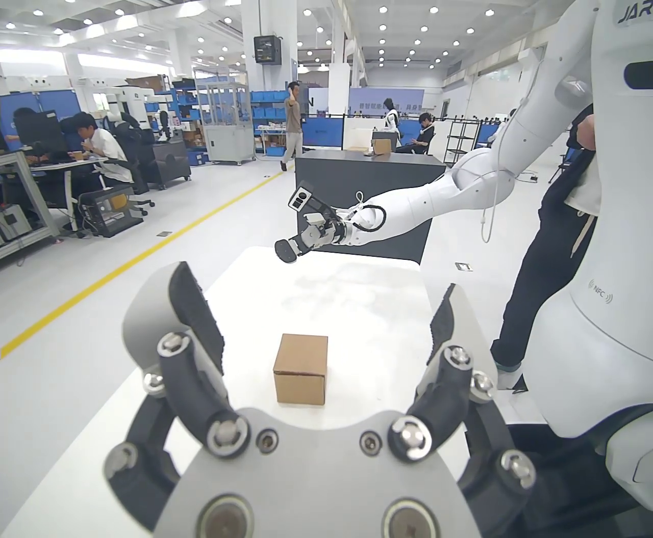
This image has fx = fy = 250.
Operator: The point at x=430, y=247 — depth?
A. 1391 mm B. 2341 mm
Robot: B. 2341 mm
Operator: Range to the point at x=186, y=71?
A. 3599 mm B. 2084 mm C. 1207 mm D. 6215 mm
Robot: D. 6215 mm
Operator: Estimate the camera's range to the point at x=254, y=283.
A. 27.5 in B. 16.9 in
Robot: A. 27.5 in
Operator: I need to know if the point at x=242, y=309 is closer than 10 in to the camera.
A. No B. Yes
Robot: A. No
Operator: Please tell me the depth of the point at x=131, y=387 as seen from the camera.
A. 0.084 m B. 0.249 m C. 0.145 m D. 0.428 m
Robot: D. 0.428 m
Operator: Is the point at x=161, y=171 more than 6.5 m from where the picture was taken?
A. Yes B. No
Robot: B. No
